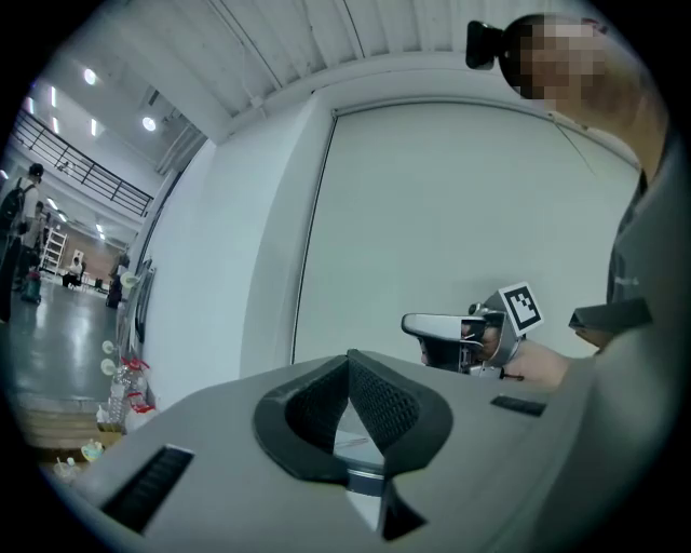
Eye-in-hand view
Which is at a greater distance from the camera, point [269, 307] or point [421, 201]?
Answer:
Point [421, 201]
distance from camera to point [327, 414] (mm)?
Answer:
80 mm
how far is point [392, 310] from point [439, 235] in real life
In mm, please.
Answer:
288 mm
